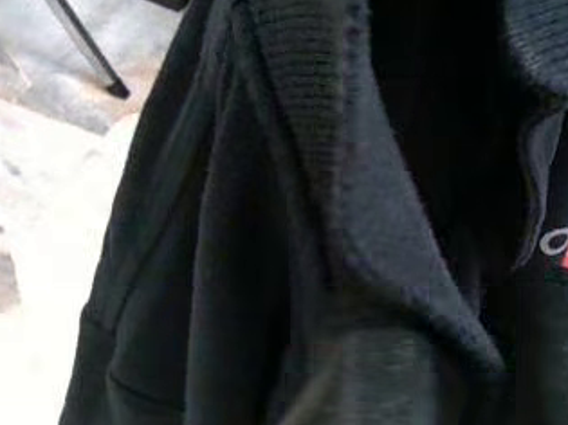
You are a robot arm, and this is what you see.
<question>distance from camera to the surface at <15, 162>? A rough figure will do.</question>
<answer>Its depth is about 1.16 m.</answer>
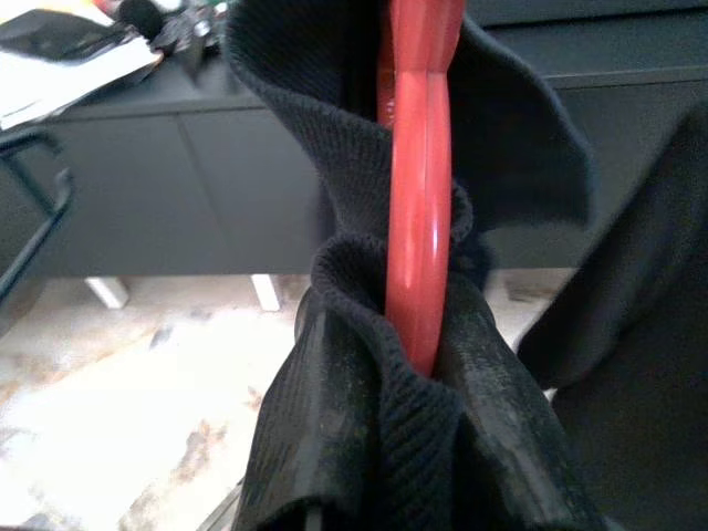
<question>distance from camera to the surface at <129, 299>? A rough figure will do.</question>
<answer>Its depth is about 1.04 m.</answer>
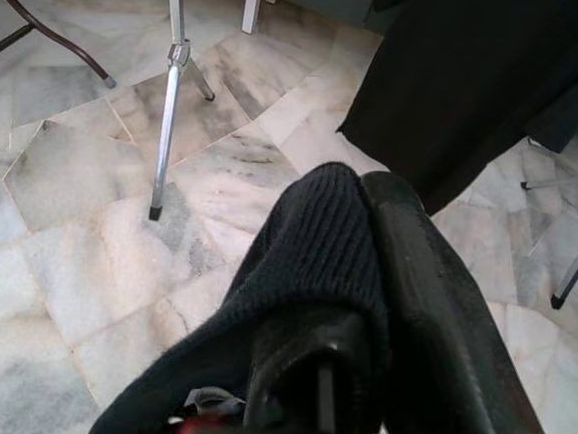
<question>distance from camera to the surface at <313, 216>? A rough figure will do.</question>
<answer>Its depth is about 0.07 m.</answer>
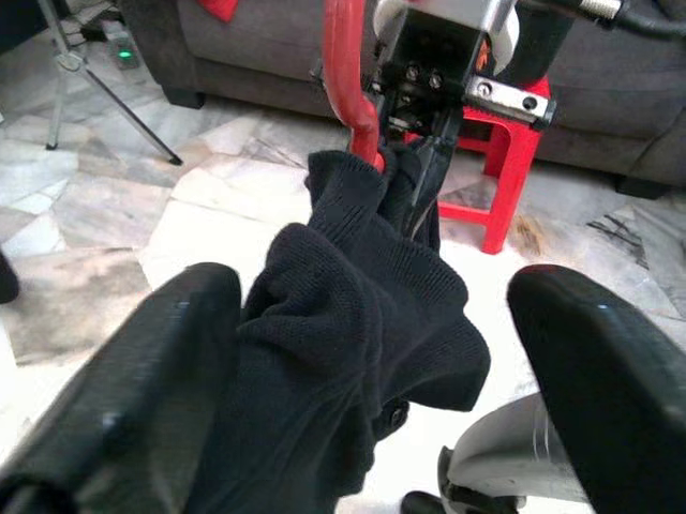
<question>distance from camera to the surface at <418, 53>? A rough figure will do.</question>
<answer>Its depth is about 0.19 m.</answer>
